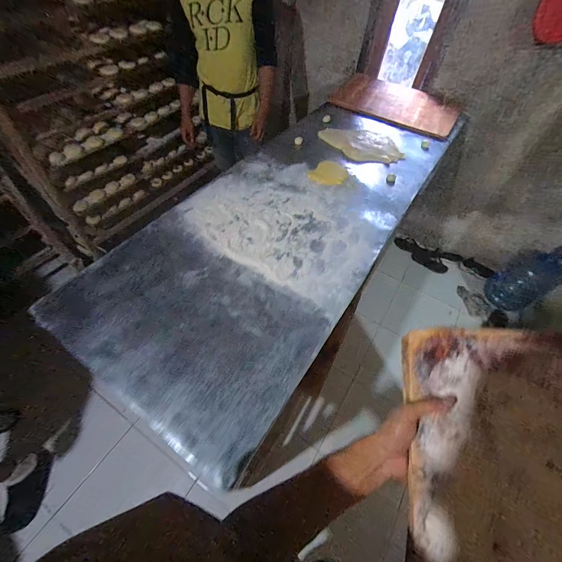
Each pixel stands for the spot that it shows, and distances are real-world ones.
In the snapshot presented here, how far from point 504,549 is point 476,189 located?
190.6cm

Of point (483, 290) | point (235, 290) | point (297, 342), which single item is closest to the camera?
point (297, 342)

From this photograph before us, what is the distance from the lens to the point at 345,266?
2.584 ft

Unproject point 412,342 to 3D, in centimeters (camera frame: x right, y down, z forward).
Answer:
(20.3, 9.4, 42.9)

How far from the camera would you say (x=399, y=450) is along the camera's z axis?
0.373m

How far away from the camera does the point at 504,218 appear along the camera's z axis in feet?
5.498

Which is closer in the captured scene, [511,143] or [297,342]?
[297,342]

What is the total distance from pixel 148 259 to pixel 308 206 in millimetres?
521

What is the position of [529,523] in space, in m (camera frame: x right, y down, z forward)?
(0.272, 0.265, 0.305)

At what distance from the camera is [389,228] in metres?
0.908

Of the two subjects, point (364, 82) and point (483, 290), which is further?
point (483, 290)

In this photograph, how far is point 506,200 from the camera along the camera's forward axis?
64.71 inches

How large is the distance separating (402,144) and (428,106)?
1.482ft

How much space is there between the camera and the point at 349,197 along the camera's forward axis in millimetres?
974

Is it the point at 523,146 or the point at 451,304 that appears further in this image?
the point at 451,304

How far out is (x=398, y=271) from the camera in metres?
2.066

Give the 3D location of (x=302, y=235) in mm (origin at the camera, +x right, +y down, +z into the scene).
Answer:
(66, -139, 861)

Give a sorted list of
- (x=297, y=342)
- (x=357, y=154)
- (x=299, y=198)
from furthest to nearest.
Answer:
(x=357, y=154) > (x=299, y=198) > (x=297, y=342)

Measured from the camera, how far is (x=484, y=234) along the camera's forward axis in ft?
5.784

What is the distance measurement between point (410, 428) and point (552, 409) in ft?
0.539

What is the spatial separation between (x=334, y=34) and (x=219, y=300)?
172.1 centimetres

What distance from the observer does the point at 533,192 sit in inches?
60.90

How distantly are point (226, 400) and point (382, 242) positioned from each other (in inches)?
25.10
